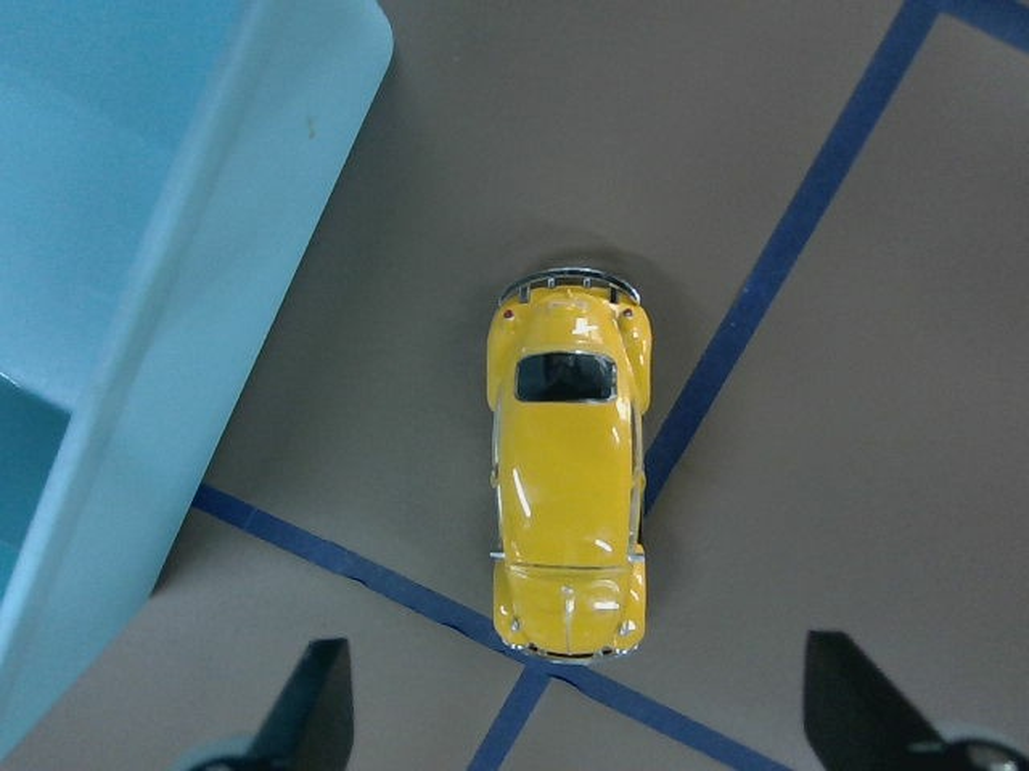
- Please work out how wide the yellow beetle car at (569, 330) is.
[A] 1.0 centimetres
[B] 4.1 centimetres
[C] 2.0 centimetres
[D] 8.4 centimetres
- [B]
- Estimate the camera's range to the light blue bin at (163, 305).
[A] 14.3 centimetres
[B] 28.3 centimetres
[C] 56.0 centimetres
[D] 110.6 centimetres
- [A]
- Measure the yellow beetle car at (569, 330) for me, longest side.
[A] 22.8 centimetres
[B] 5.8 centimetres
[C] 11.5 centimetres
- [C]
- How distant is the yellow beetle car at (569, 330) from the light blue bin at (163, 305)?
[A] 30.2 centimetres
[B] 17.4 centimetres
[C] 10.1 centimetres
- [C]
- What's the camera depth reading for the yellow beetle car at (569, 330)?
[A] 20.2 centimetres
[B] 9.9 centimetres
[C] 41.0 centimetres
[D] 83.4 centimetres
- [A]
